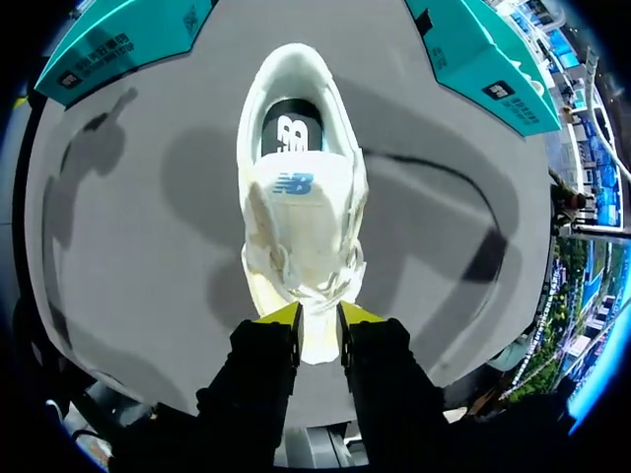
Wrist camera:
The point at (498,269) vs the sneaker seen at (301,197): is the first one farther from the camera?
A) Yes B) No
A
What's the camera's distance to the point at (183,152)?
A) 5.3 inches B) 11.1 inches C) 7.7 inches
C
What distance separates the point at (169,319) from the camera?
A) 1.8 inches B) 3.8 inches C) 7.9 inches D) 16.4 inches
C
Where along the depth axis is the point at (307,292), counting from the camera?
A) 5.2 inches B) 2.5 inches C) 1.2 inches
A
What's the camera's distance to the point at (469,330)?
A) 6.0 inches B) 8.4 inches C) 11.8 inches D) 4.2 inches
C
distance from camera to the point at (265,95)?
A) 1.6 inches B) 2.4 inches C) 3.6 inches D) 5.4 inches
D
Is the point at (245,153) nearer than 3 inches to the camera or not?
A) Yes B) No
B
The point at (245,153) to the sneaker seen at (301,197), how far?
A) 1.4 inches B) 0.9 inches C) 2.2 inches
C
